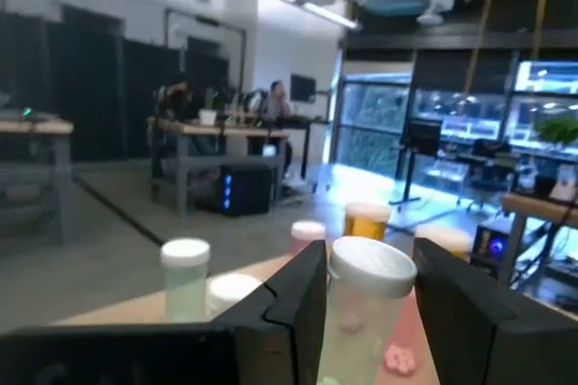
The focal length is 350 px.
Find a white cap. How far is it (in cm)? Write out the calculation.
Location: (367, 263)
Edge pixels: (332, 251), (414, 281)
Apparent size = √((414 - 332)² + (281 - 251)²) = 87 px
Physical size ≈ 2.5 cm
Depth = focal length · physical size / apparent size = 350 · 2.5 / 87 = 10.1 cm
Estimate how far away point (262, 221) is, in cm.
325.3
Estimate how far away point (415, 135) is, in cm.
411.6
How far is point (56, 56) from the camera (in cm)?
321.9
